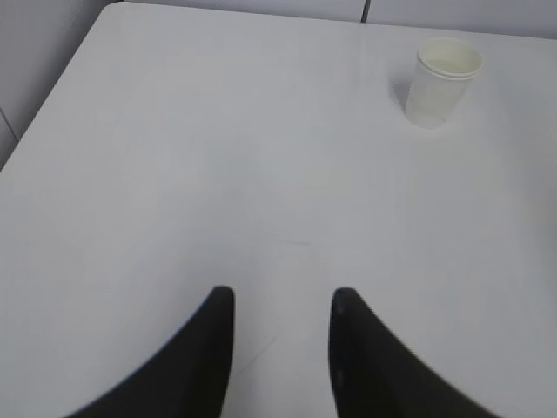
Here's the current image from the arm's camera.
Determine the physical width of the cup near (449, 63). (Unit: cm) Around 6.0 cm, I'd say.
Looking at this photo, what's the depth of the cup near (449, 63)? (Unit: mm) That's 500 mm.
